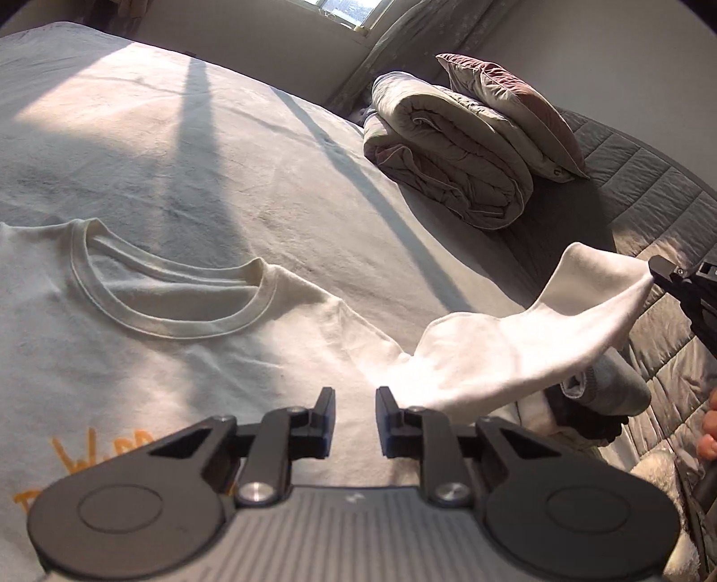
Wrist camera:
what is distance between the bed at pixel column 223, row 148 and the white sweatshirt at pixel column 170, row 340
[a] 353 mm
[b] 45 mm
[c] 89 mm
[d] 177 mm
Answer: a
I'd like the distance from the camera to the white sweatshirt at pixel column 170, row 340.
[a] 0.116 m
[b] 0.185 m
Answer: b
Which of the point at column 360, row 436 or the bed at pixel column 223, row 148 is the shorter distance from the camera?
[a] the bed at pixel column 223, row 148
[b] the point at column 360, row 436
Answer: b
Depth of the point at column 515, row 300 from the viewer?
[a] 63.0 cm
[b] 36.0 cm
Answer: a
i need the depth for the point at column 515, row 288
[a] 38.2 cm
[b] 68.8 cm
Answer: b
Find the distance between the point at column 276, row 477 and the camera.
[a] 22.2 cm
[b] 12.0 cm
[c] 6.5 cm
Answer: c
